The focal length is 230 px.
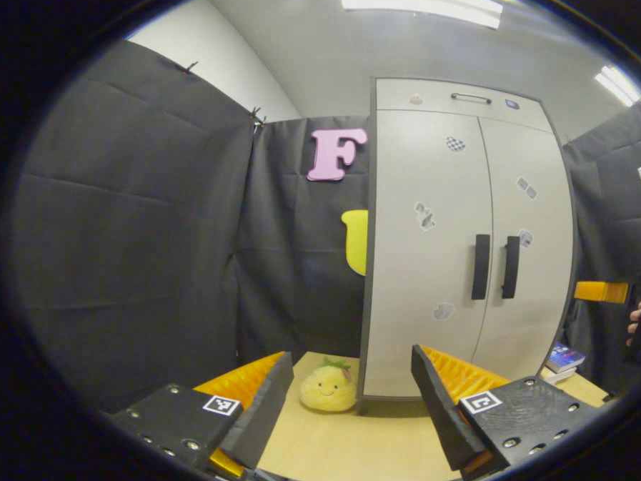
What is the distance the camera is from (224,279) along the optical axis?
0.975 meters

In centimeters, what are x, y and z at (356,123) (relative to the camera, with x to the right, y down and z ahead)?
(17.4, -70.9, 105.6)

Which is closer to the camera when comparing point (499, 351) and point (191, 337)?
point (499, 351)

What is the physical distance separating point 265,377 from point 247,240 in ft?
3.401

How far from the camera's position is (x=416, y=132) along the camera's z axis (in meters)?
0.444

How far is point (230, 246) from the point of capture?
1.039 meters

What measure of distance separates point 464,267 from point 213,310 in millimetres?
952

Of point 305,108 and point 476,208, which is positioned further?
point 305,108

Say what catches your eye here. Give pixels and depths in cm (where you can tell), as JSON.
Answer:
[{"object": "yellow plush toy", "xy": [328, 389], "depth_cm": 54.0}, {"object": "blue book", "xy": [565, 356]}, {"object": "pale double-door shoe cabinet", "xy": [436, 264], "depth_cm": 43.1}]

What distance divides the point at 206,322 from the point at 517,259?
108.8 cm

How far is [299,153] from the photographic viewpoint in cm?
108.3

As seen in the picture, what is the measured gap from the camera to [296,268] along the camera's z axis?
1.043 metres

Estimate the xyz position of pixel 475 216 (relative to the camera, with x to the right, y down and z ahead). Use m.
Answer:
(0.331, -0.058, 0.406)

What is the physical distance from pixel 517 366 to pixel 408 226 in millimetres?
544

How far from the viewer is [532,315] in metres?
0.341

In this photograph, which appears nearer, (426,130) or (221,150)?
(426,130)

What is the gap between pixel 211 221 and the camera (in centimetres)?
91.6

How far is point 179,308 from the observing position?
72.2 cm
